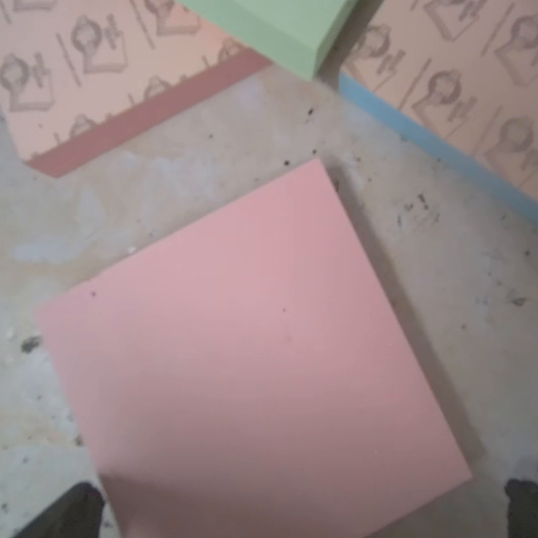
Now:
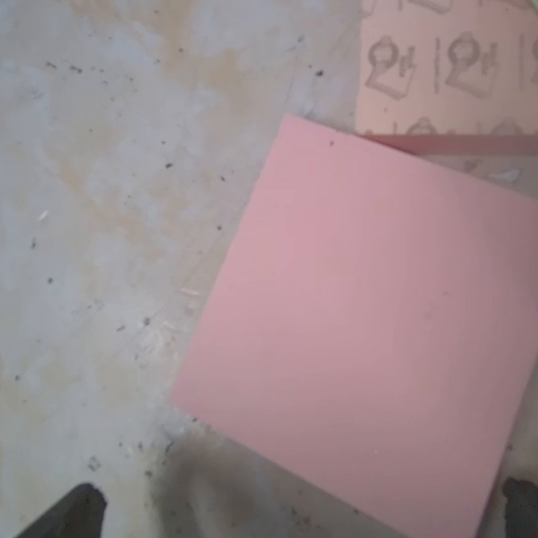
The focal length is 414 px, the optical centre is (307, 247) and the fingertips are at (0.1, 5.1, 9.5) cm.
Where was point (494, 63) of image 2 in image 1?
[118, 33]
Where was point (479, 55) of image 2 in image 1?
[101, 32]
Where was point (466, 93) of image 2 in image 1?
[106, 72]
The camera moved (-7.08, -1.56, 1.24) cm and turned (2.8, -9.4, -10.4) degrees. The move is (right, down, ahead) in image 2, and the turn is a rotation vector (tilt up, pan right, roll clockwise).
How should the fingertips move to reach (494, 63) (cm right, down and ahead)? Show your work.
Same point in image 1: (118, 33)
Lens distortion: small
Without the rotation = (118, 33) rotated by (-2.8, 9.4, 10.4) degrees = (234, 46)
Parallax in x = 234 − 494 = -260 px
Pixels from centre = 234 − 307 = -73 px
Depth = (focal length × move right − pixels from centre × move ahead) / parallax = (414 × (-7.08) − (-73) × 1.24) / (-260) = (-2931.12 − (-90.52)) / (-260) = -2840.6 / (-260) = 10.9 cm
Right of the camera ≈ 5.0 cm
Down from the camera ≈ -4.5 cm
From the fingertips = (right, down, depth) − fingertips = (5.0, -4.5, 10.9) − (0.1, 5.1, 9.5) = (4.9, -9.6, 1.4) cm
Between the fingers? no
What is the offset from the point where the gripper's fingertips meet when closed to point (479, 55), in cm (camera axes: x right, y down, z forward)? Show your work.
Same point in image 1: (101, 32)
Lens distortion: small
Without the rotation = (101, 32) rotated by (-2.8, 9.4, 10.4) degrees = (220, 43)
Parallax in x = 220 − 479 = -259 px
Pixels from centre = 220 − 307 = -87 px
Depth = (focal length × move right − pixels from centre × move ahead) / parallax = (414 × (-7.08) − (-87) × 1.24) / (-259) = (-2931.12 − (-107.88)) / (-259) = -2823.24 / (-259) = 10.9 cm
Right of the camera ≈ 4.5 cm
Down from the camera ≈ -4.7 cm
From the fingertips = (right, down, depth) − fingertips = (4.5, -4.7, 10.9) − (0.1, 5.1, 9.5) = (4.4, -9.8, 1.4) cm
Between the fingers? no
